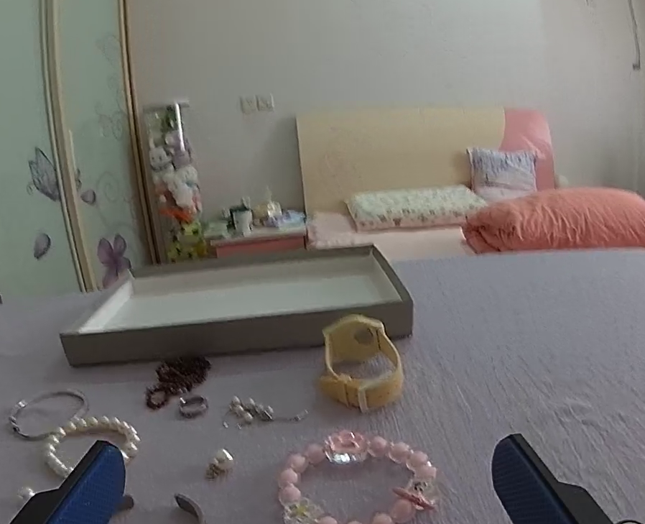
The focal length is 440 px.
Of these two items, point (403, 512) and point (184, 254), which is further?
point (184, 254)

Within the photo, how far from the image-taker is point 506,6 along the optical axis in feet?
7.291

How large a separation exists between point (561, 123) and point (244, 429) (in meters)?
2.840

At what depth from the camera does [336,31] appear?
223.4 cm

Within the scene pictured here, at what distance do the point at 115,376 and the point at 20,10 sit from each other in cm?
155.8

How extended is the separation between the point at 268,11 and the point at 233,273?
215.7 centimetres

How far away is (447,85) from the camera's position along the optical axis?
92.16 inches

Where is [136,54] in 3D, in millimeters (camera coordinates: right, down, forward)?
(-1037, -1213, 2175)

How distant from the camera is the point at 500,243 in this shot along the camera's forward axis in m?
1.461

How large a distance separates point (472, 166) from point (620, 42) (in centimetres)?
162.1

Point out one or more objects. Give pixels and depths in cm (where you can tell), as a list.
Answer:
- pearl bracelet (72, 430)
- yellow watch (363, 369)
- grey tray (239, 328): 36.5 cm
- pink bead bracelet (358, 499)
- ring (192, 407)

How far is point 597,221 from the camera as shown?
1247 mm

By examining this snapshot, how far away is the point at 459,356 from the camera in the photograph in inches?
13.45

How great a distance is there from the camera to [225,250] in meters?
2.155

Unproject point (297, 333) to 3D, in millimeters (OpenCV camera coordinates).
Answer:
(-21, 60, 371)

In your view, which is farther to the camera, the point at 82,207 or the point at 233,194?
the point at 233,194

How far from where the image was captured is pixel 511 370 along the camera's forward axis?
0.312 meters
